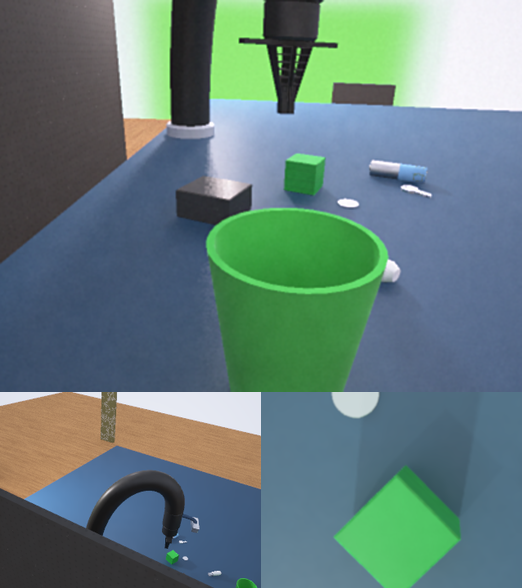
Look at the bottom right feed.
- further back: the block at pixel 401,532 or the spot at pixel 355,447: the spot at pixel 355,447
- depth order the spot at pixel 503,584 vs the spot at pixel 378,562 - farther: the spot at pixel 503,584
- the coin at pixel 356,393 z-depth: 21 cm
- straight-line distance the block at pixel 401,532 to the coin at pixel 356,393: 7 cm
- sensor-to-spot at pixel 518,418 distance: 21 cm
